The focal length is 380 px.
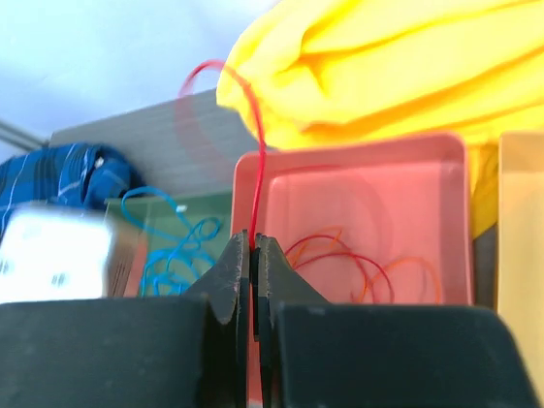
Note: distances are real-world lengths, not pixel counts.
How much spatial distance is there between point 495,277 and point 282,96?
204mm

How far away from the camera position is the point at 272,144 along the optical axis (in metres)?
0.38

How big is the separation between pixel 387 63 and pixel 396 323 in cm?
26.0

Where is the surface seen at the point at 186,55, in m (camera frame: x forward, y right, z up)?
(0.440, -0.100, 0.174)

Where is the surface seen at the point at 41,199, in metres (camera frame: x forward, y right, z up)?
(0.557, -0.346, 0.007)

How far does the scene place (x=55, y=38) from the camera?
0.43m

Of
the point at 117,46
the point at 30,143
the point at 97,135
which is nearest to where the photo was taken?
the point at 117,46

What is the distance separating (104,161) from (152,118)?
0.10 meters

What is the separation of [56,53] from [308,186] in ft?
1.17

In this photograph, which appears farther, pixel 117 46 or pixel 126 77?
pixel 126 77

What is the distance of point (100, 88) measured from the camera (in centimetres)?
52.4

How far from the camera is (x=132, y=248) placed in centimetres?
13.8

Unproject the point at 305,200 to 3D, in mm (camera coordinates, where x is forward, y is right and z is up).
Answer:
(359, 32, 4)

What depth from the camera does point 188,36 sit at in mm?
408

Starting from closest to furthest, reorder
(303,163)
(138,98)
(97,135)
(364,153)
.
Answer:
1. (364,153)
2. (303,163)
3. (138,98)
4. (97,135)

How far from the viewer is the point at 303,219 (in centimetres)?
35.6

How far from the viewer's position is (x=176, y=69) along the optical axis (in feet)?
1.53

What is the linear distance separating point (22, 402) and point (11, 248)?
103 mm

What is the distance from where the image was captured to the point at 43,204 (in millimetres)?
551

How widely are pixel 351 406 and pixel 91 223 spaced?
0.353 ft

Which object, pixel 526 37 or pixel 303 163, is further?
pixel 303 163

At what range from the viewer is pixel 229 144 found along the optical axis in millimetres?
452

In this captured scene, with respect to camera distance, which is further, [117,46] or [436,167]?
[117,46]
